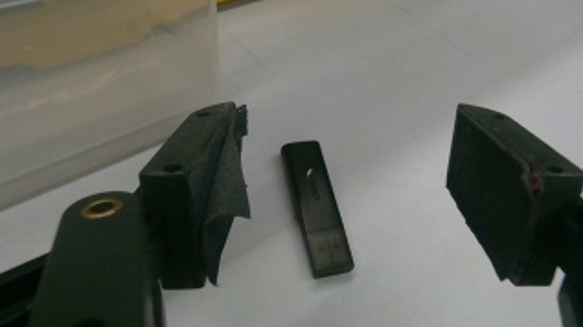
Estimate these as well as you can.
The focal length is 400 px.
Q: The small flat black bar — how wide is it in reality in mm? A rough figure will do. Answer in JSON.
A: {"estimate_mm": 17}
Q: What is the depth value of the small flat black bar in mm? A rough figure will do. Answer in JSON.
A: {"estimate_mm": 162}
